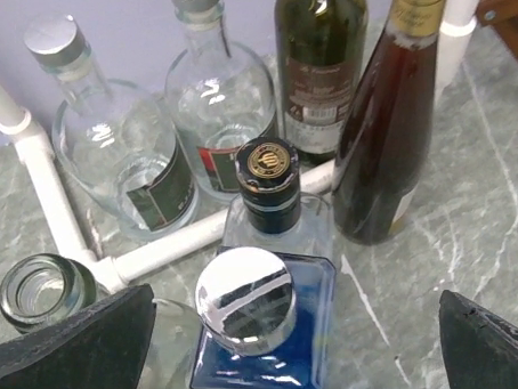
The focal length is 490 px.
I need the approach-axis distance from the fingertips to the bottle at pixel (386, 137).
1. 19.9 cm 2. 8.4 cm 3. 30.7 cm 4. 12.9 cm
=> 1.
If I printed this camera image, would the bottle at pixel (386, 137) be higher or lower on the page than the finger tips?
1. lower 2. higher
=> 2.
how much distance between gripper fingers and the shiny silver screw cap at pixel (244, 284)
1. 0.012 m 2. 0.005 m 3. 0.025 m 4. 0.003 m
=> 3.
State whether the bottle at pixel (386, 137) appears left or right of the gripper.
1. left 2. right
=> 2.
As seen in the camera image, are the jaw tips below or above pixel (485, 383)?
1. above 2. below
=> 1.
